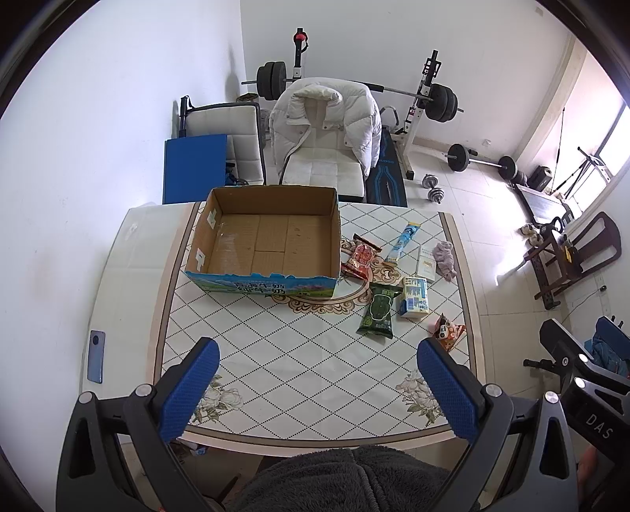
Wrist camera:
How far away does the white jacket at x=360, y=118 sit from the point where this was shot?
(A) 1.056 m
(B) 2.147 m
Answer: A
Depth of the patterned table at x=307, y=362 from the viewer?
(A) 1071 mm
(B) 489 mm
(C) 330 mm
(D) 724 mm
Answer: B
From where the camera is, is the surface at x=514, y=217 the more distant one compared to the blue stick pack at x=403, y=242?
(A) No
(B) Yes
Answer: B
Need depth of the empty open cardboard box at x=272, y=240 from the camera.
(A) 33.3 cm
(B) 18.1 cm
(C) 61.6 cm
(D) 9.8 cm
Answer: C
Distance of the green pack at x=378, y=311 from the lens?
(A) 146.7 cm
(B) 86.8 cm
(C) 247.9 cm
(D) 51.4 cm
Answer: D
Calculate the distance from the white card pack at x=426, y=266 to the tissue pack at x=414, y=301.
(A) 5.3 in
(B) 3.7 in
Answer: A
